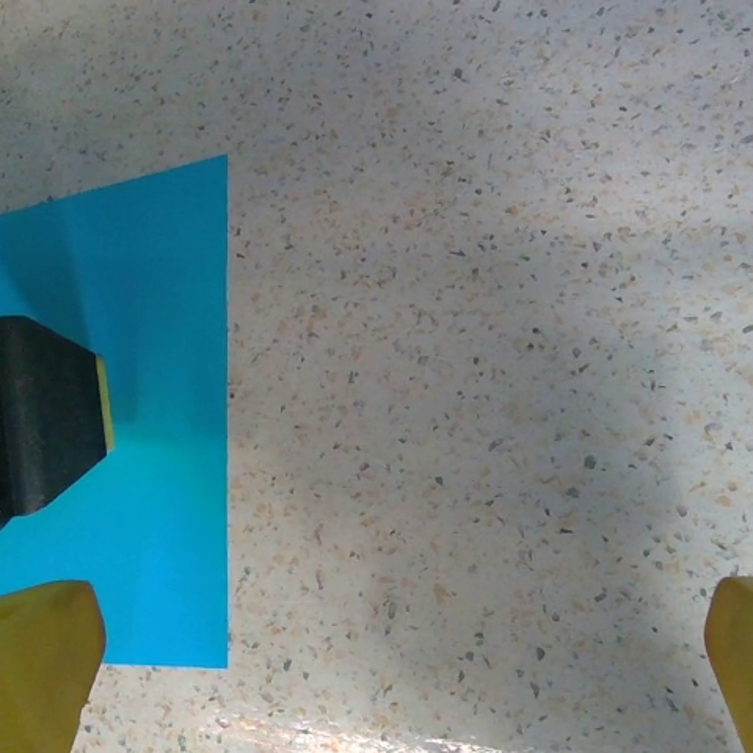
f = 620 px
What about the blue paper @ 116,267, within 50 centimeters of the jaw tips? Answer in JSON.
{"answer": true}

